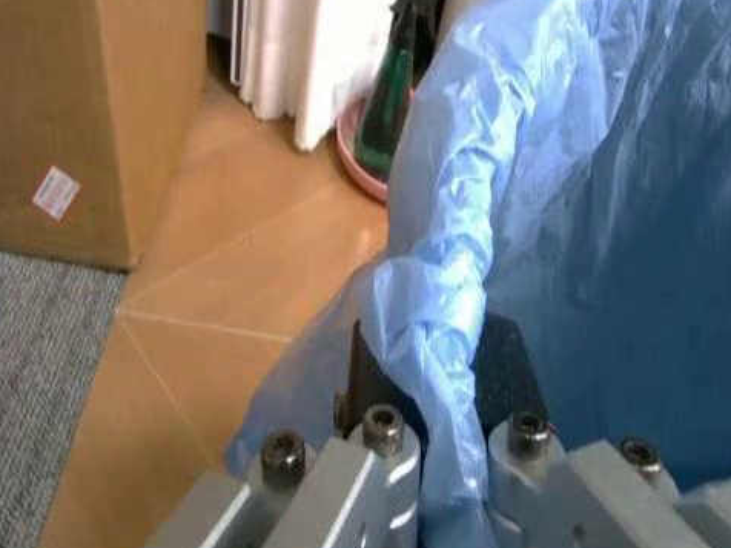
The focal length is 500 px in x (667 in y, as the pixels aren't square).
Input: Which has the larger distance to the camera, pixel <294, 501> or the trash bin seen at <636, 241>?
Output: trash bin seen at <636, 241>
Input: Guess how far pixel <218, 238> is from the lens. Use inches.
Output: 25
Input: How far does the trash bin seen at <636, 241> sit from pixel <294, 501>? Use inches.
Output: 7
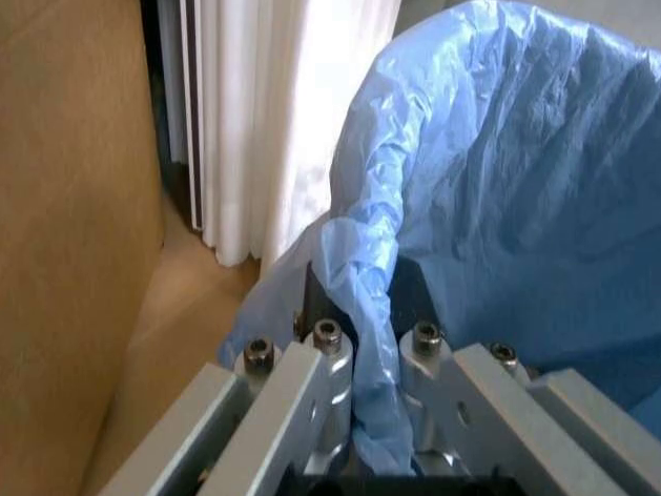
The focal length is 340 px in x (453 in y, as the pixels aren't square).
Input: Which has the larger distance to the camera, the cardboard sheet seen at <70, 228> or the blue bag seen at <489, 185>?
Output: cardboard sheet
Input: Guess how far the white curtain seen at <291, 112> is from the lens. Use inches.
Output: 13
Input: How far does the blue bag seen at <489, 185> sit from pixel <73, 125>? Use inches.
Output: 11
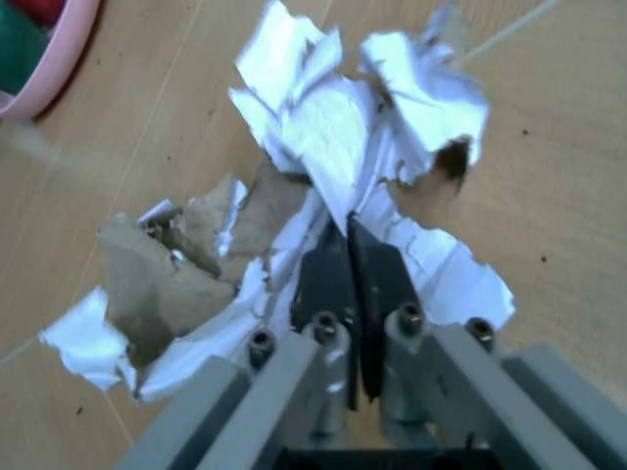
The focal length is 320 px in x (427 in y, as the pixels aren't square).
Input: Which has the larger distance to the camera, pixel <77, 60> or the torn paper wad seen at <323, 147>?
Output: pixel <77, 60>
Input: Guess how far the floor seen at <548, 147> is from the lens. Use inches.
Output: 5
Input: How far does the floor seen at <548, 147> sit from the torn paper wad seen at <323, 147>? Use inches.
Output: 4
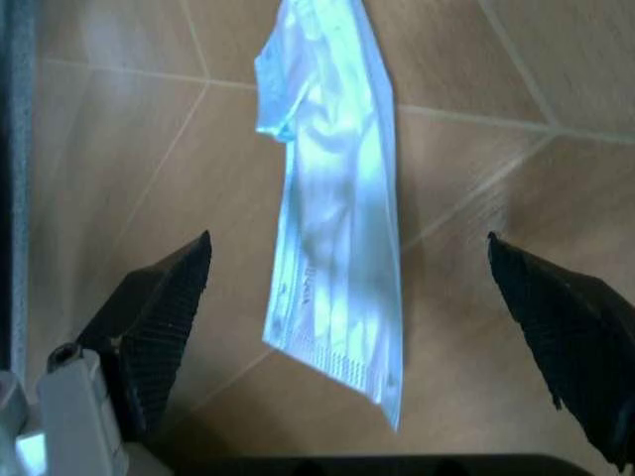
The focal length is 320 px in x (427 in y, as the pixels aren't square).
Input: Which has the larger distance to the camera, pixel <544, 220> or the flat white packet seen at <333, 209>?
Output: flat white packet seen at <333, 209>
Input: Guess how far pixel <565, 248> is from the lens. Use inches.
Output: 4
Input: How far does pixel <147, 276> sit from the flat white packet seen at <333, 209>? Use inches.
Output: 3
